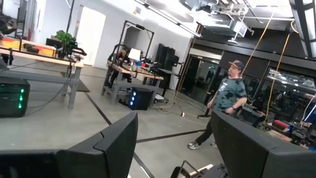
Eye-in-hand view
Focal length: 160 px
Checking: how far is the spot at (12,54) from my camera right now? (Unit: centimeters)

It's about 216.5 centimeters away.

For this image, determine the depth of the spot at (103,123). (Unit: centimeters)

It's roughly 282.6 centimeters from the lens.

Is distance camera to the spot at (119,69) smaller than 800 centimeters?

Yes

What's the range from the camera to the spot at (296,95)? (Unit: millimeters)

4253 millimeters, roughly.

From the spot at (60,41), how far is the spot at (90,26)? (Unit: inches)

I get 111.5 inches.

